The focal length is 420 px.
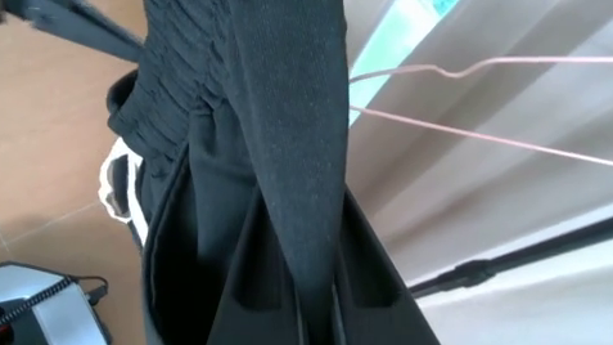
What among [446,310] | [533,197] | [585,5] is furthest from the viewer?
[446,310]

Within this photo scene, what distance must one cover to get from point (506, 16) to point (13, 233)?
130.2 cm

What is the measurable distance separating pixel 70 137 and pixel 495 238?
4.118ft

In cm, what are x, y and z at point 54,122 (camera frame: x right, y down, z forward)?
(-83.1, -16.5, 128.6)

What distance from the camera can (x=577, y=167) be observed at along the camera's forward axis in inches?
23.86

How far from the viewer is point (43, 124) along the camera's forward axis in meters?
1.273

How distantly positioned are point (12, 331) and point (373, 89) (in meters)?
0.932

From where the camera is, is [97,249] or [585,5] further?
[97,249]

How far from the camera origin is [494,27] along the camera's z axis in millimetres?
644

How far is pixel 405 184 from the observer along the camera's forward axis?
892 mm

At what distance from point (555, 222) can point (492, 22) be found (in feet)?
1.017

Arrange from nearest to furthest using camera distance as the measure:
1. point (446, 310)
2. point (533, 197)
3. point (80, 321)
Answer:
point (533, 197) < point (80, 321) < point (446, 310)

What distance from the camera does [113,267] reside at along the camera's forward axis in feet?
3.830

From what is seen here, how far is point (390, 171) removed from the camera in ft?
3.224

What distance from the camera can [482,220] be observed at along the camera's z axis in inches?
31.11

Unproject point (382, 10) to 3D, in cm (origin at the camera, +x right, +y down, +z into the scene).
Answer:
(13.5, -29.2, 77.9)

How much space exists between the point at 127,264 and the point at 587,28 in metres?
1.184

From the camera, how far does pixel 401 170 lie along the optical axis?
3.040 ft

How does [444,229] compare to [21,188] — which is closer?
[444,229]

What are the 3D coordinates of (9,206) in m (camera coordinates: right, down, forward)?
(-0.885, 0.100, 1.132)

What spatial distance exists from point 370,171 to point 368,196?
67 millimetres

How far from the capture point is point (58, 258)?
1.123m

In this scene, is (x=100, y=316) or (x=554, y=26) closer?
(x=554, y=26)
